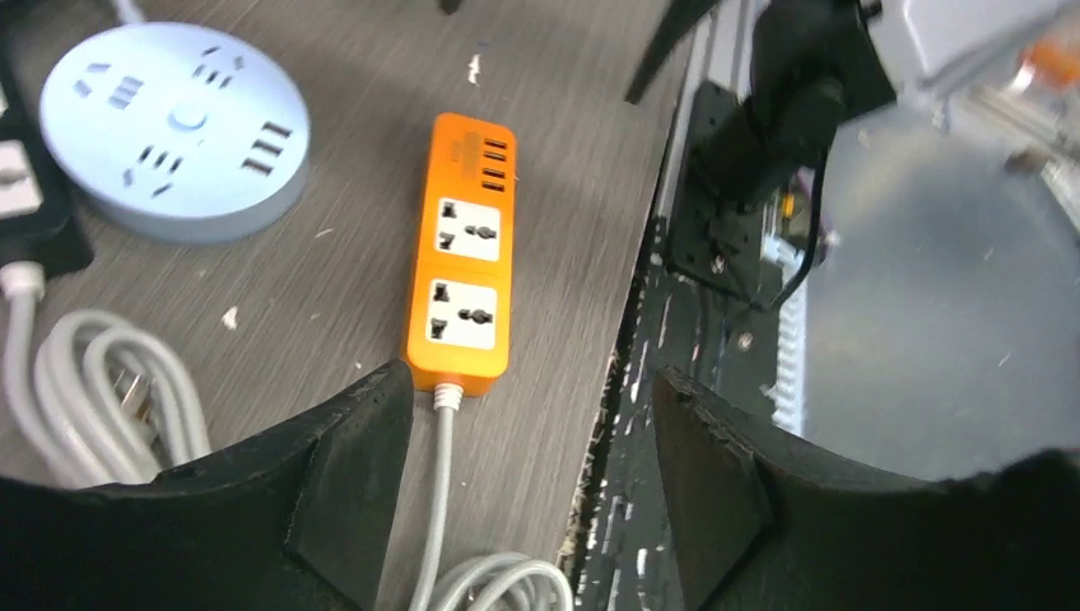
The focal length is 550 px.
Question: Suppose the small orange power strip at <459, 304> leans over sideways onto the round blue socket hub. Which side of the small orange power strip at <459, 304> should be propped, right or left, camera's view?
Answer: left

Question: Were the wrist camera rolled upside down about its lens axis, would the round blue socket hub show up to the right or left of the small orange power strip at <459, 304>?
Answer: right

